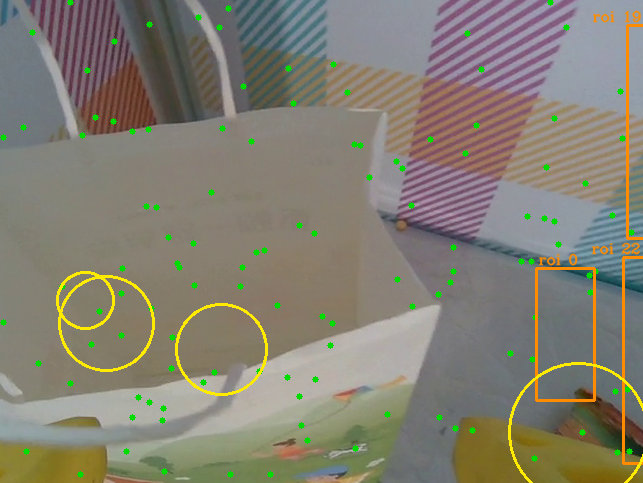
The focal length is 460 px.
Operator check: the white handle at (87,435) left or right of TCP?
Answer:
left
